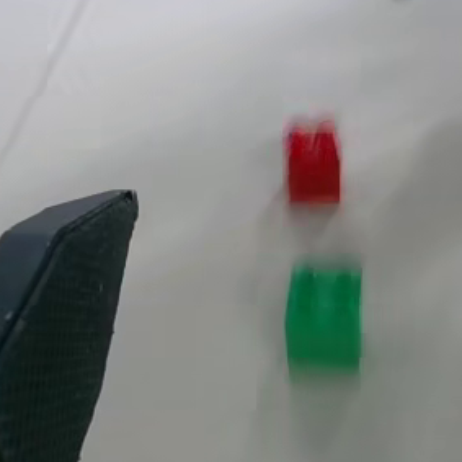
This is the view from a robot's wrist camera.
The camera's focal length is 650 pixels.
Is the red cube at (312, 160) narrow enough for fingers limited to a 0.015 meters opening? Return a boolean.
false
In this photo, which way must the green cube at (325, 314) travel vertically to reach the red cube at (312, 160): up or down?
up
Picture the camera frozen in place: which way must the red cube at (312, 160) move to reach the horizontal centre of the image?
left
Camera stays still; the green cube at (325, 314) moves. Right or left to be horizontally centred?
left
